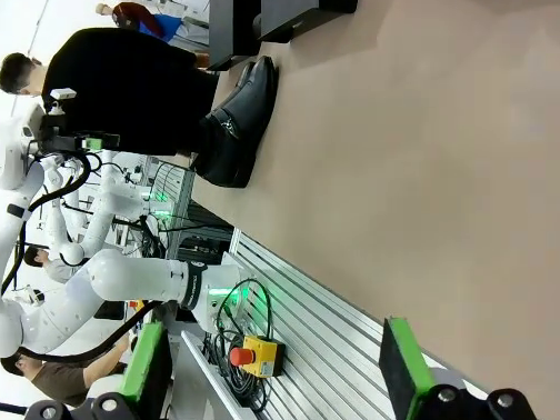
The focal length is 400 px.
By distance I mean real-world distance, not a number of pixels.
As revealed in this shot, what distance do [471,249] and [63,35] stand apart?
6.048 metres

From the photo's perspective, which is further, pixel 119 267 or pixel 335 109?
pixel 119 267

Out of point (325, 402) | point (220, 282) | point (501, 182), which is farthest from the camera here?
point (220, 282)

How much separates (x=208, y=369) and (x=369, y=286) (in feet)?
2.481

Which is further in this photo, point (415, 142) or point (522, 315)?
point (415, 142)

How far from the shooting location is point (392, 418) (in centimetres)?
50.3

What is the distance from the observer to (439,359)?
315 mm

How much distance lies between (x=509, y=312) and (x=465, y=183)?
4.76 inches

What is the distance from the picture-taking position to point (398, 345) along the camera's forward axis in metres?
0.115

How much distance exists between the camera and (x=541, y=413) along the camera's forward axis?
0.214 meters

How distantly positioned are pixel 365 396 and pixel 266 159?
44.3 centimetres

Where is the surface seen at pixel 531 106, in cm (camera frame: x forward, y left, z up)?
(27.6, -20.5, 8.5)

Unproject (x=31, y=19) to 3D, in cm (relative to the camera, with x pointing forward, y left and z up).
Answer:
(454.3, 351.3, 277.4)

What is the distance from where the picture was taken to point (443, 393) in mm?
98

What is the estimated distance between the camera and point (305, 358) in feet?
2.397

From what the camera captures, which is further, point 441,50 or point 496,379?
point 441,50

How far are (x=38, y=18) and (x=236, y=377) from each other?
19.286ft

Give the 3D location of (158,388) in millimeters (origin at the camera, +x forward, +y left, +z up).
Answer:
(120, 40, -59)

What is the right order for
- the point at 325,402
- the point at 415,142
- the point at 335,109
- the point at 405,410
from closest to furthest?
the point at 405,410
the point at 415,142
the point at 335,109
the point at 325,402

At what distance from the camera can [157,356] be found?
12.6 centimetres

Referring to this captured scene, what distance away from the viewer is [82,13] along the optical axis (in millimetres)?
4850

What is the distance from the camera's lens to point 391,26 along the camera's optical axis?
0.462m

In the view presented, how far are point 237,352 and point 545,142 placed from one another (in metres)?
0.679
